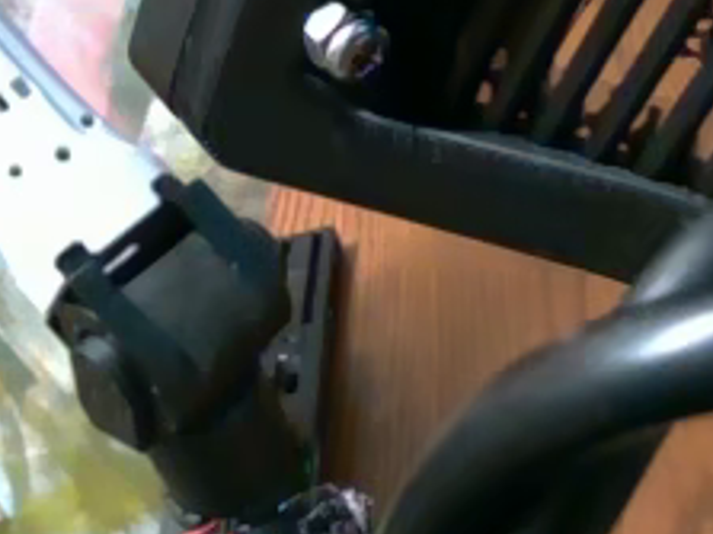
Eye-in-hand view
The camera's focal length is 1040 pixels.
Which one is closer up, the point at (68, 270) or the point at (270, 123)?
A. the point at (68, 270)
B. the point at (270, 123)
B.
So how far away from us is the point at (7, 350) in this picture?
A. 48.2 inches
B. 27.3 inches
A.
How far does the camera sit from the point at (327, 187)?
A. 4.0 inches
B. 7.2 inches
A.
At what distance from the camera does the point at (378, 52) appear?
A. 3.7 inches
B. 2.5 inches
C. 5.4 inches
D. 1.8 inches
A.
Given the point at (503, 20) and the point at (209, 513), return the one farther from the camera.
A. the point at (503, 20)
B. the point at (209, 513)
B.
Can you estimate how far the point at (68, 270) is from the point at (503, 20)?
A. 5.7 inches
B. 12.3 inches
B.
